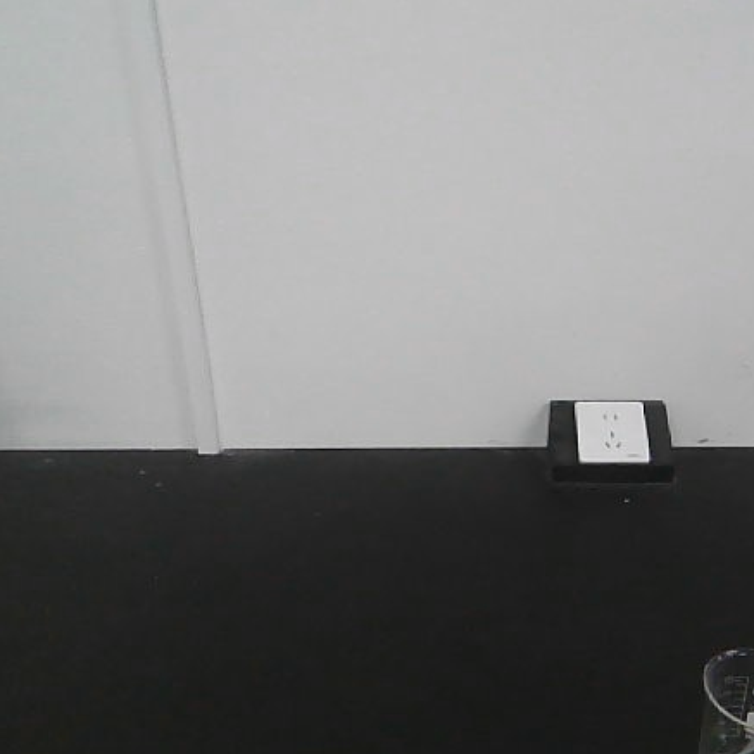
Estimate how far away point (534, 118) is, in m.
0.937
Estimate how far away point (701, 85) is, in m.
0.930
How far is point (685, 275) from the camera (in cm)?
101.1
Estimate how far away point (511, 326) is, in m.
1.040
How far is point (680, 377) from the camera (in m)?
1.063
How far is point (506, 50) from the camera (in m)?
0.906
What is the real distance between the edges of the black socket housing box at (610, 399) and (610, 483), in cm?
10.9
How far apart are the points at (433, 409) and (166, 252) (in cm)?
37.0
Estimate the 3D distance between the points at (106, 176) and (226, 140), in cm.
14.8
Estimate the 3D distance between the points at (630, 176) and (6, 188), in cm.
70.6
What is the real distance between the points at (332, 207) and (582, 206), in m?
0.287
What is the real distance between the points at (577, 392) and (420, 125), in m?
0.374
